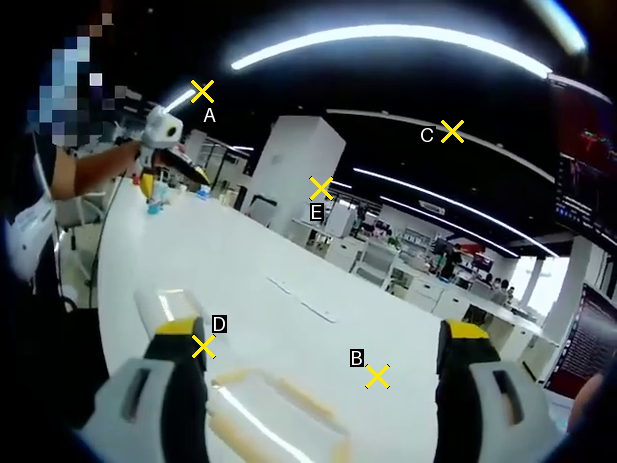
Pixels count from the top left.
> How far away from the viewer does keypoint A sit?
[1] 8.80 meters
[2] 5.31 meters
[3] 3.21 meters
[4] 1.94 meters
3
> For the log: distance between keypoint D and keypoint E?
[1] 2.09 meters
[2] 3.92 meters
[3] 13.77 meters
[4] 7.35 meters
2
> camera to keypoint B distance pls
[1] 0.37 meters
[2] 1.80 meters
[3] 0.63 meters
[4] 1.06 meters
1
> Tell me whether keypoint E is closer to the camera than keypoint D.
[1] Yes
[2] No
2
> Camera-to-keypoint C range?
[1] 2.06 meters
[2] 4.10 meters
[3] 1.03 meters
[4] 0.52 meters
1
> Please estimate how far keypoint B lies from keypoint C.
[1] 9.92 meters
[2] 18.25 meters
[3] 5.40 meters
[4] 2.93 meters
4
